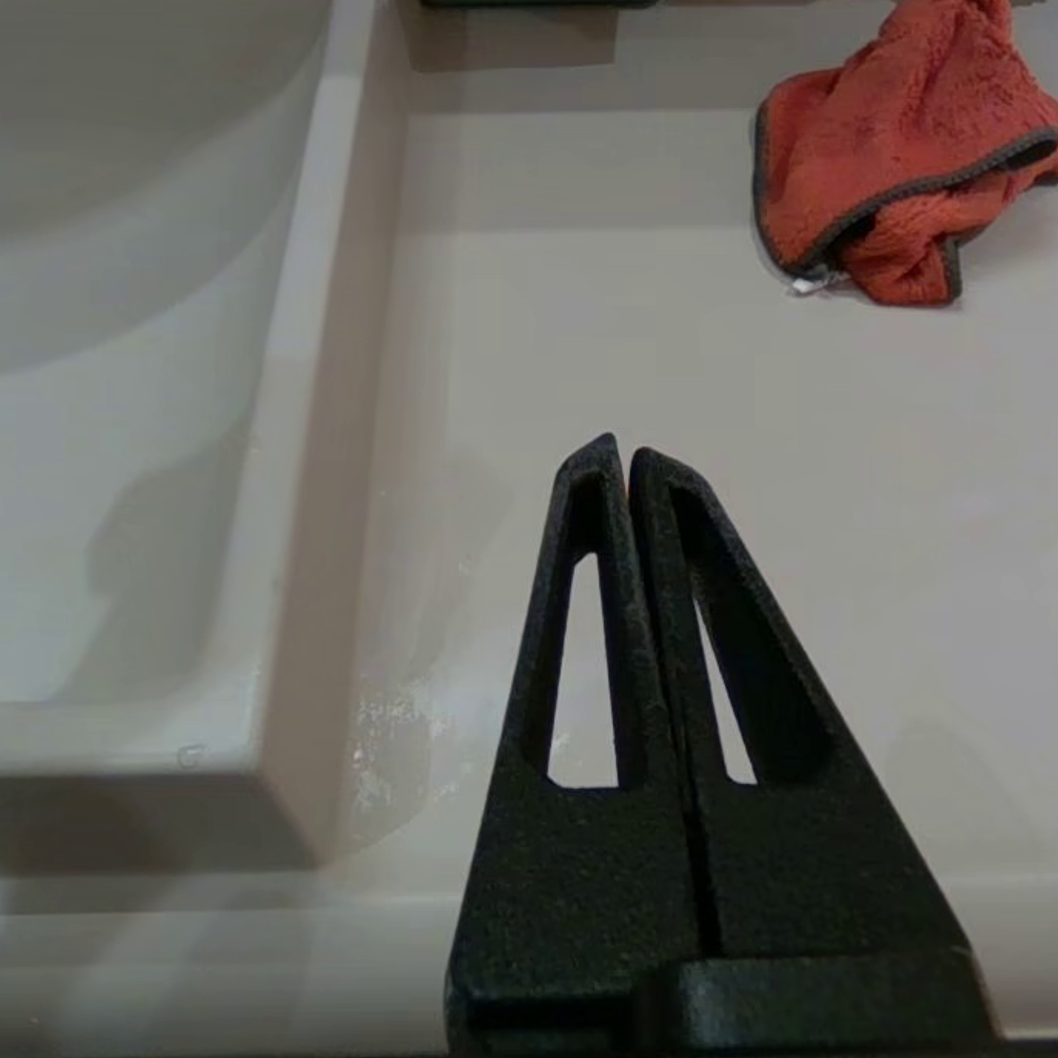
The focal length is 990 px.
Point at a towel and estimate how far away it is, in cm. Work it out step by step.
Pixel: (909, 137)
Edge pixels: (770, 260), (1034, 74)
Apparent size = √((1034 − 770)² + (260 − 74)²) = 323 px
True size ≈ 11.4 cm
Depth = focal length × true size ÷ apparent size = 990 × 11.4 ÷ 323 = 34.9 cm
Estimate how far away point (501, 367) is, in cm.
32.7
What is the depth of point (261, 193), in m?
0.381
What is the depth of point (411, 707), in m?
0.259
